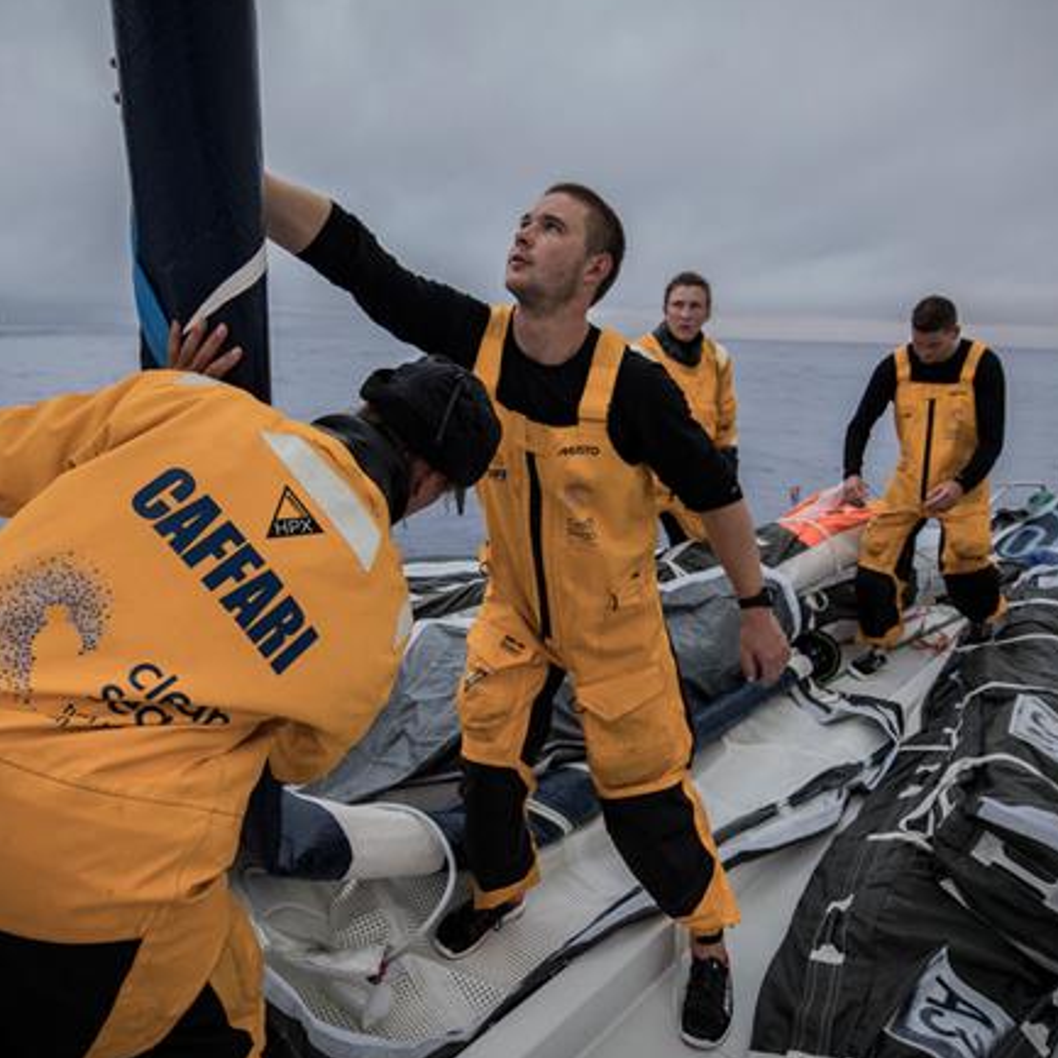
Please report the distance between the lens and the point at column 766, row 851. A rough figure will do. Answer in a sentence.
The estimated depth of the point at column 766, row 851 from the camera is 2.3 metres.
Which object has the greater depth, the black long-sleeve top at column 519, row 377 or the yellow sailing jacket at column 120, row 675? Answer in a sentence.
Given the black long-sleeve top at column 519, row 377 and the yellow sailing jacket at column 120, row 675, the farther one from the lens is the black long-sleeve top.
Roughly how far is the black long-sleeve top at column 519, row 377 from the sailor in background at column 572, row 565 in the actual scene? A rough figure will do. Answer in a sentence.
The black long-sleeve top at column 519, row 377 and the sailor in background at column 572, row 565 are 0.4 metres apart.
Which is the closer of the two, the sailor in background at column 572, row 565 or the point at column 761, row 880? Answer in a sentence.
In the comparison between the sailor in background at column 572, row 565 and the point at column 761, row 880, the closer to the camera is the sailor in background at column 572, row 565.
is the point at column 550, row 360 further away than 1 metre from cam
yes
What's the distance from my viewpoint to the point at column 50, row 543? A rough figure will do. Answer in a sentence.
Measured from the camera, the point at column 50, row 543 is 1.1 metres away.
